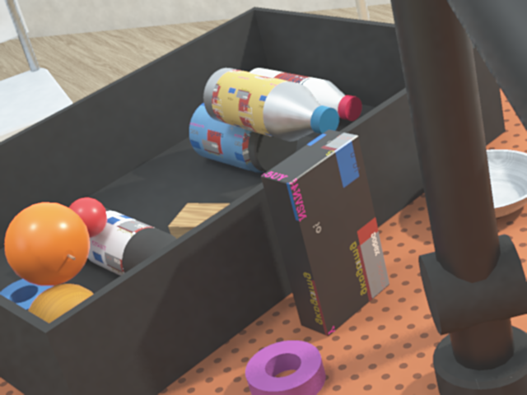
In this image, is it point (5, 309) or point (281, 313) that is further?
point (281, 313)

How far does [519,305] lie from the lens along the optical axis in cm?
73.7

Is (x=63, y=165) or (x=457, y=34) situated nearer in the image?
(x=457, y=34)

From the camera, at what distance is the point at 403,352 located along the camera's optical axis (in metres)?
0.867

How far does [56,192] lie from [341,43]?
406mm

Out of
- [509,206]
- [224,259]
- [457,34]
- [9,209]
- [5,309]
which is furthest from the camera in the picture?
[9,209]

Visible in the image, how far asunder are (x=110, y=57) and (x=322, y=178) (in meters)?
3.624

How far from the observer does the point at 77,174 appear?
1253 mm

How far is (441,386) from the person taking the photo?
789 millimetres

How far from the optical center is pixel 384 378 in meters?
0.843

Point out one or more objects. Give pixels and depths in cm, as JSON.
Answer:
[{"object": "box", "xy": [327, 230], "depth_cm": 87.9}, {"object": "bottle", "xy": [266, 105], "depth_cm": 108.2}]

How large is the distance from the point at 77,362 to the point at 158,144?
538 millimetres

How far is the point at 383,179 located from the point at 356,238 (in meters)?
0.146

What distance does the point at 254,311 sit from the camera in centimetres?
95.5

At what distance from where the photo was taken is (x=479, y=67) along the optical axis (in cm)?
110.8

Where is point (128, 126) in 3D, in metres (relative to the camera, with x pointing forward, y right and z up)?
(1.288, -0.173, 0.091)

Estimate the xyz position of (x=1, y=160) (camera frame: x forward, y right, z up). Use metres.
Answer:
(1.178, -0.307, 0.043)

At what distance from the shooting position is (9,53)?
4768mm
